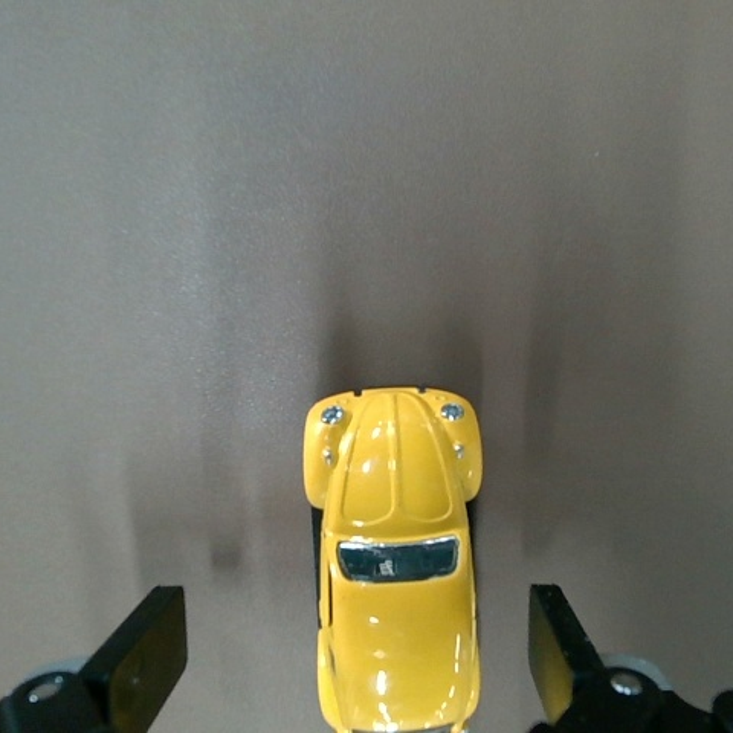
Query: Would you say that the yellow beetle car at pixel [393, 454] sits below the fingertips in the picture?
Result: no
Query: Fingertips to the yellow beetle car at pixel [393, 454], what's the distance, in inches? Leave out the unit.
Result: 1.8
